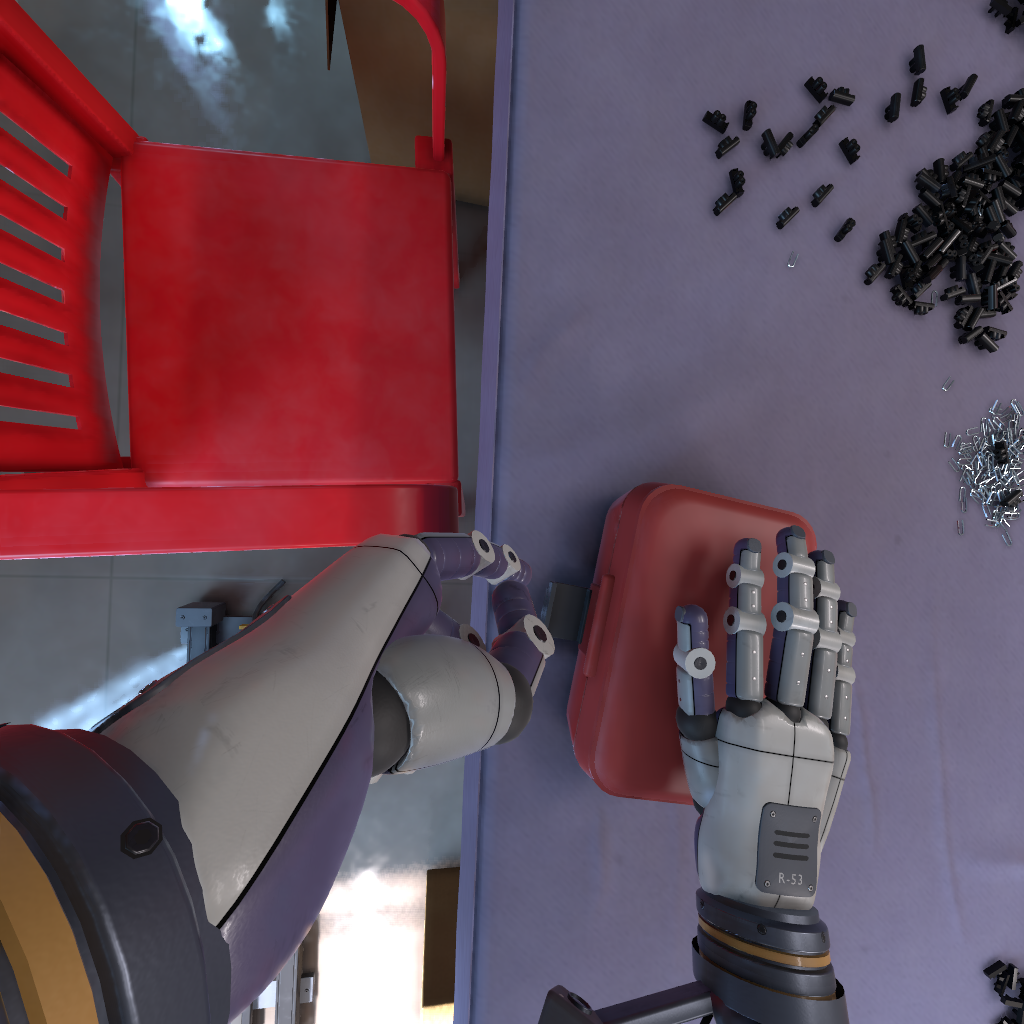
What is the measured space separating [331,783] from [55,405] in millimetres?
699

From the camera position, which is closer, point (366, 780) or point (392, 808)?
point (366, 780)

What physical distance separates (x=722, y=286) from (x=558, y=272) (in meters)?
0.141

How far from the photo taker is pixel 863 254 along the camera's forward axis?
15.26 inches

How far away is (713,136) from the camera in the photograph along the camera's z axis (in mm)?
364

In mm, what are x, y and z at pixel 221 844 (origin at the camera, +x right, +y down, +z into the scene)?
(-37, 43, 56)

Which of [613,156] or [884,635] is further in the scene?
[884,635]

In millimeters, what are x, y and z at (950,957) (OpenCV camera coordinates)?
(407, 414, 408)

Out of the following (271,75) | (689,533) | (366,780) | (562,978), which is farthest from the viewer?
(271,75)

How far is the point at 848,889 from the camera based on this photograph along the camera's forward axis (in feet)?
1.278

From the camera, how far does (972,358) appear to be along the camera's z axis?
0.407 meters

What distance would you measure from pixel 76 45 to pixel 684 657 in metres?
1.629

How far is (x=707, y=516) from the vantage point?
0.930 ft

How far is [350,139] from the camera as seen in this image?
102.1cm

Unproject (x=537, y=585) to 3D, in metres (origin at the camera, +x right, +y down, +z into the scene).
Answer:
(0.020, 0.057, 0.342)

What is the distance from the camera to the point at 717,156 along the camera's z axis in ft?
1.189

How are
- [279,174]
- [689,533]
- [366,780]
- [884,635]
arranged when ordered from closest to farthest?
[366,780]
[689,533]
[884,635]
[279,174]

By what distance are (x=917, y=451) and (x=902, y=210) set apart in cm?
21.6

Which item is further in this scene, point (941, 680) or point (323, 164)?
point (323, 164)

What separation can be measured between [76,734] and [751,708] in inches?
10.13

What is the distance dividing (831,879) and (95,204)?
3.642ft

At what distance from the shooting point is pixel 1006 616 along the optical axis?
415mm

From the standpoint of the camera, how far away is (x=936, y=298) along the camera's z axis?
39.9 centimetres
